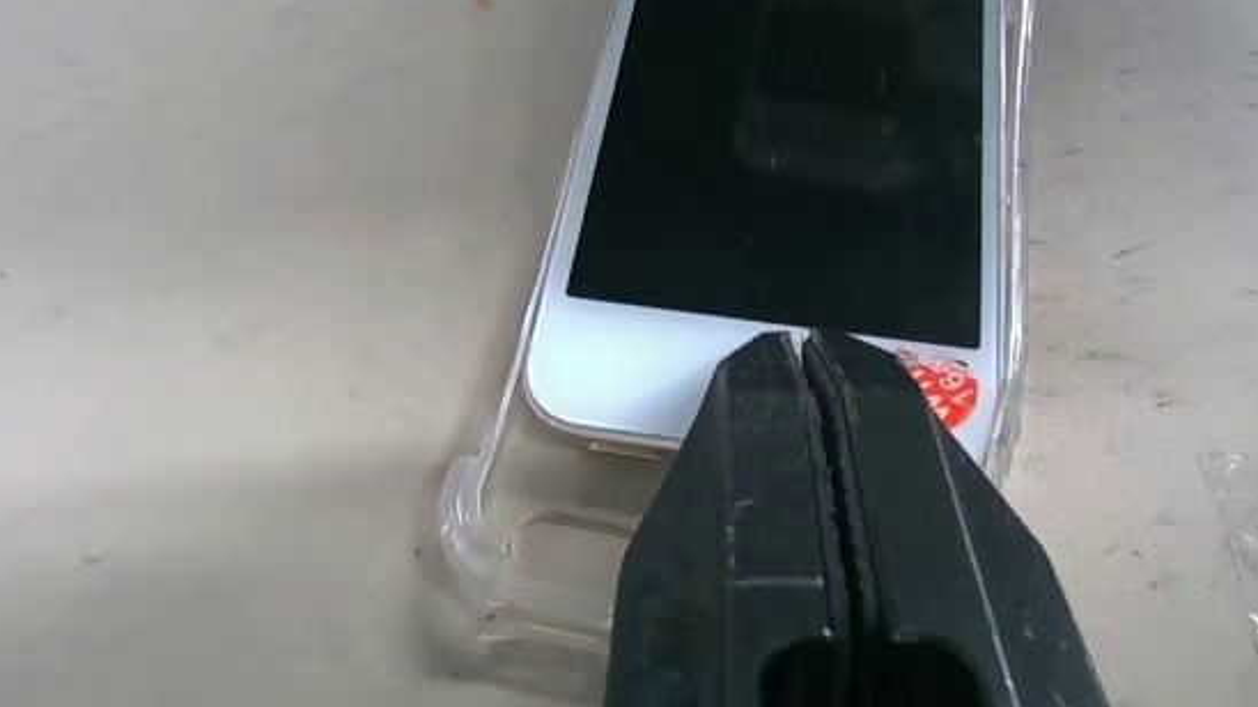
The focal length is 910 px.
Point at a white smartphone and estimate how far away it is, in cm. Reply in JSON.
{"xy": [790, 150], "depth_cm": 12.1}
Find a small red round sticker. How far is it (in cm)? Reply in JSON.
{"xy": [949, 382], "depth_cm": 10.7}
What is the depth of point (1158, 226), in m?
0.128
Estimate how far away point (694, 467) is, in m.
0.075
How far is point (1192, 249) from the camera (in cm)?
12.6
